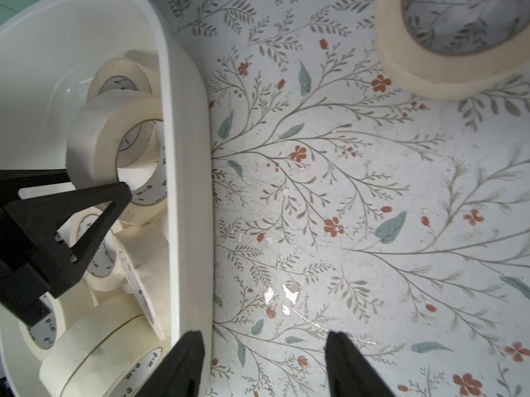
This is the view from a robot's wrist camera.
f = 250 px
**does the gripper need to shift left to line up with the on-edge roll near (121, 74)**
yep

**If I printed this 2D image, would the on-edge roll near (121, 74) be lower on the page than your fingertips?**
nope

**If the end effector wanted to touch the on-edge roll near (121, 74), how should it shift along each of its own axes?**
17.2 centimeters to the left, 8.5 centimeters up and 25.8 centimeters forward

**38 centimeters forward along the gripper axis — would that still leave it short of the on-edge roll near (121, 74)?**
nope

